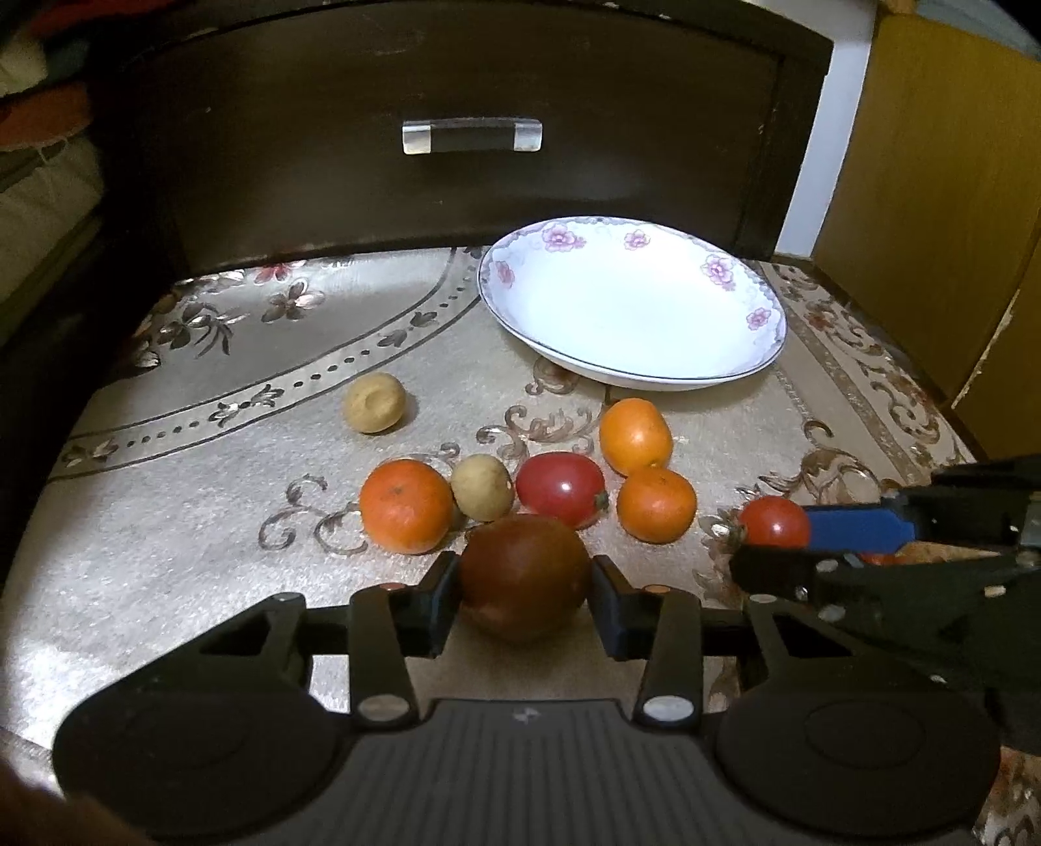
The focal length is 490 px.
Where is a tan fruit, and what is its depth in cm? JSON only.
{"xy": [482, 486], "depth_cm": 17.5}
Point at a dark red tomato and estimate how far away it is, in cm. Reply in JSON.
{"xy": [561, 486], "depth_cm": 17.6}
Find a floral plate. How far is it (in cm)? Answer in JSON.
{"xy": [630, 304], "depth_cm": 28.9}
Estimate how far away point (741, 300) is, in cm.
27.5
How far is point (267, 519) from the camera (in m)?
0.178
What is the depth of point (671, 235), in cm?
30.6
